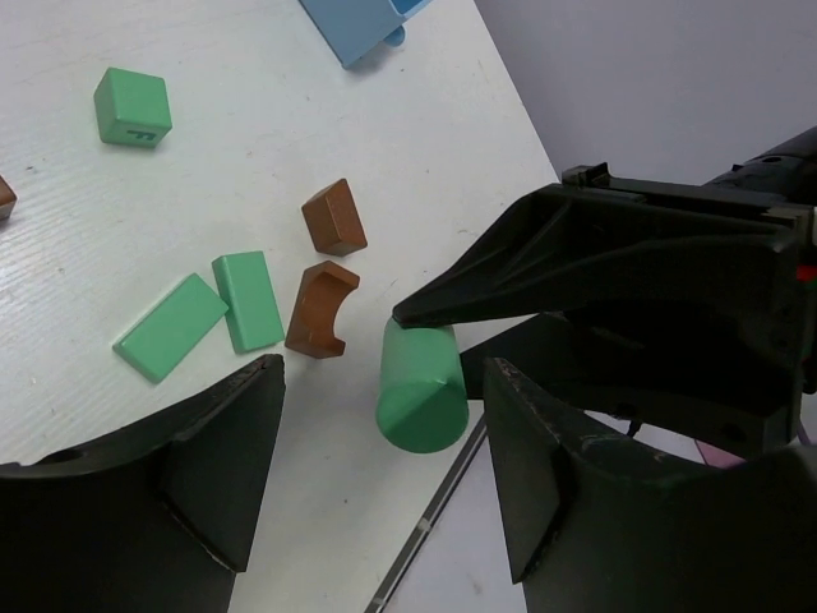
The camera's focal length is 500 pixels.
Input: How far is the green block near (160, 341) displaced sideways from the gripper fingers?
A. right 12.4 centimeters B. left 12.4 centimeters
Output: B.
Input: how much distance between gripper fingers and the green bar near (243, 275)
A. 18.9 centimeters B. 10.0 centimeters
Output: A.
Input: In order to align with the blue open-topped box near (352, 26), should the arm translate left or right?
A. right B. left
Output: B.
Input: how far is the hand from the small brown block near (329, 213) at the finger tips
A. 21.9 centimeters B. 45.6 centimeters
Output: A.
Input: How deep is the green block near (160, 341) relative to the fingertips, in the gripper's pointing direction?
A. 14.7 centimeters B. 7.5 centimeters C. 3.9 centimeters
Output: B.
